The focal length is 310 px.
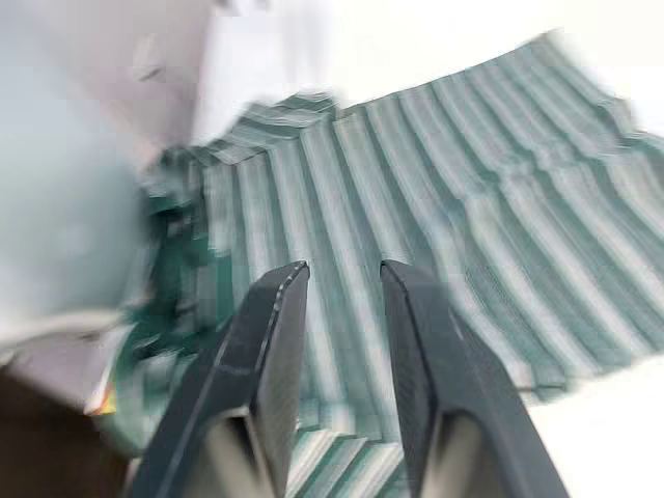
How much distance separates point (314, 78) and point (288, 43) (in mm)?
109

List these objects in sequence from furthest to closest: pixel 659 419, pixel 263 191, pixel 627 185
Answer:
pixel 263 191 > pixel 627 185 > pixel 659 419

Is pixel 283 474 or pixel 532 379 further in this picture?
pixel 532 379

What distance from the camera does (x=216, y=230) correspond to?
12.40 inches

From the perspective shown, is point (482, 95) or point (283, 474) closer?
point (283, 474)

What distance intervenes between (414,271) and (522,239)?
196 millimetres

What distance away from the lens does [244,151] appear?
1.179 ft

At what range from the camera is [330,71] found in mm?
393

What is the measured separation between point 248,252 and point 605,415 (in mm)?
279

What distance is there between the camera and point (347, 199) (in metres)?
0.294

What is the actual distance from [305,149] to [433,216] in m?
0.159

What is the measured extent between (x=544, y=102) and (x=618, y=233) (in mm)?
143

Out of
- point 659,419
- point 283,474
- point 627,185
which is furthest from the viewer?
point 627,185

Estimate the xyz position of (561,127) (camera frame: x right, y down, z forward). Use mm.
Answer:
(195, -116, 271)

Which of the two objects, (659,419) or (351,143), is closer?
(659,419)

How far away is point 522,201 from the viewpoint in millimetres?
250

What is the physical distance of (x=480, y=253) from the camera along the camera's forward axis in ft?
0.784

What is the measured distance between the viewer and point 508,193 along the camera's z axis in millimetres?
256

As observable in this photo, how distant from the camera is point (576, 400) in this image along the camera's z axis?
186 millimetres

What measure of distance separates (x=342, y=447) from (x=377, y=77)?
0.372 metres

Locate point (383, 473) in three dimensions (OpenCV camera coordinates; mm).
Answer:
(29, 129, 191)

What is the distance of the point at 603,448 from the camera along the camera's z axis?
173mm

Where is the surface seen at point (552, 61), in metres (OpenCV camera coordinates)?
(0.213, -0.196, 0.307)
